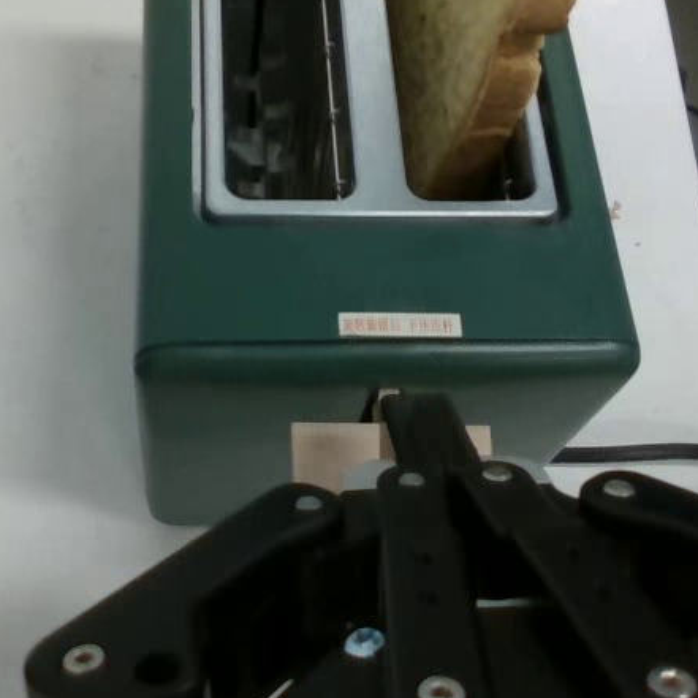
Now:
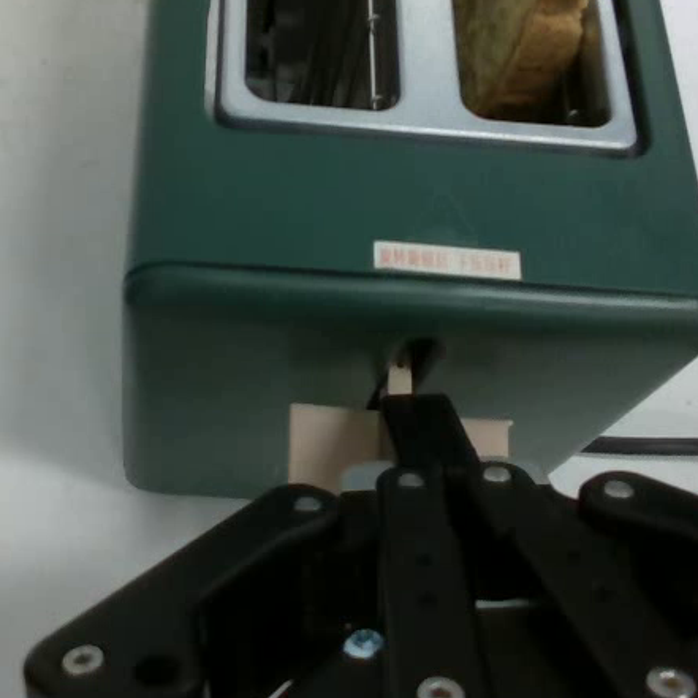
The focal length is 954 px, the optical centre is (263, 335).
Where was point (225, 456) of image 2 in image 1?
[234, 491]
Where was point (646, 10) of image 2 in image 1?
[564, 91]
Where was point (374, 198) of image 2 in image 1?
[337, 275]
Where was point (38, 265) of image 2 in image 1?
[61, 326]
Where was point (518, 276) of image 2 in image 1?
[459, 333]
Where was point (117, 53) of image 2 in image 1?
[119, 127]
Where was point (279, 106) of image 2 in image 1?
[255, 203]
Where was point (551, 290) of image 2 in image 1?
[489, 343]
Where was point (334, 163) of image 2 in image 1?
[303, 248]
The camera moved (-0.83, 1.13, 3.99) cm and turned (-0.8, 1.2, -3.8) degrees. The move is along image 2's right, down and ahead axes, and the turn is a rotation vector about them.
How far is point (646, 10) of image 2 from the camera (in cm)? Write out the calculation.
Match in image 1: (564, 91)
Lens distortion: small
Without the rotation = (564, 91) rotated by (0.8, -1.2, 3.8) degrees = (559, 98)
Disparity in y = 98 - 10 = 88 px
Pixels from centre = 98 - 335 = -237 px
Depth = (focal length * move down - pixels from centre * move ahead) / disparity = (954 * 1.13 - (-237) * 3.99) / 88 = (1078.02 - (-945.63)) / 88 = 2023.65 / 88 = 23.0 cm
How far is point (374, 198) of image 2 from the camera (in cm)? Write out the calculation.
Match in image 1: (337, 275)
Lens distortion: small
Without the rotation = (337, 275) rotated by (0.8, -1.2, 3.8) degrees = (321, 266)
Disparity in y = 266 - 198 = 68 px
Pixels from centre = 266 - 335 = -69 px
Depth = (focal length * move down - pixels from centre * move ahead) / disparity = (954 * 1.13 - (-69) * 3.99) / 68 = (1078.02 - (-275.31)) / 68 = 1353.33 / 68 = 19.9 cm
